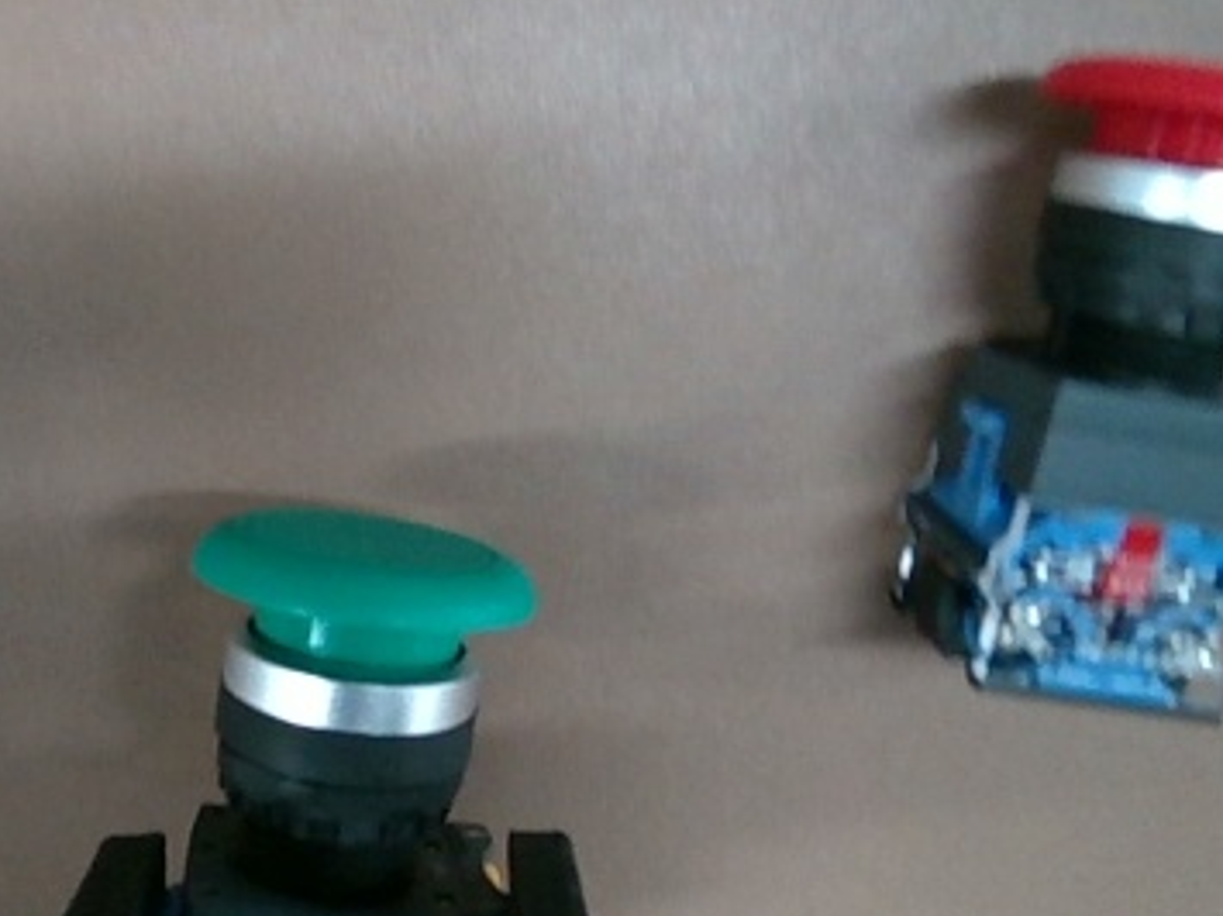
how big is the green-capped button @ (370, 600) lengthwise
Answer in centimetres.
Approx. 4cm.
Along the viewing direction, how far away is the green-capped button @ (370, 600) (centimetres)?
Approx. 14cm.
